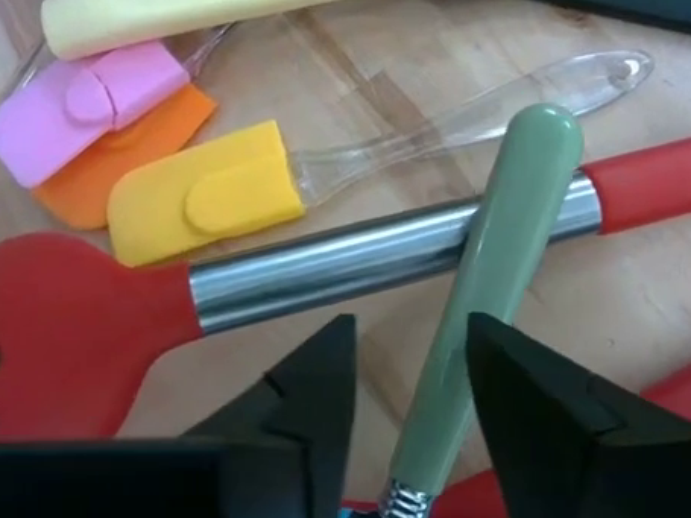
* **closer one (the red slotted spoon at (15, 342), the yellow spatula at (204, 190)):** The red slotted spoon.
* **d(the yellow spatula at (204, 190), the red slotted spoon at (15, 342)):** 6.4 cm.
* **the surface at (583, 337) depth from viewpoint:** 14.3 cm.
